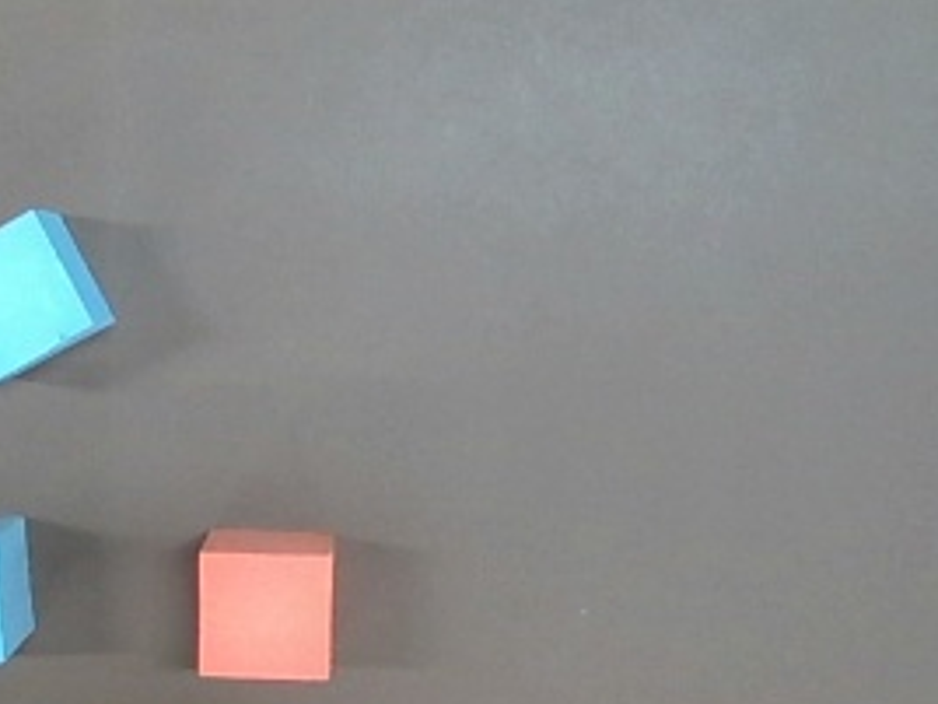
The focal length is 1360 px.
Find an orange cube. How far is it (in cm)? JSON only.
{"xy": [264, 583], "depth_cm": 62.3}
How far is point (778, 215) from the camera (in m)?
0.649
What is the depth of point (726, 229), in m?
0.650
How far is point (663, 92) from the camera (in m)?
0.640
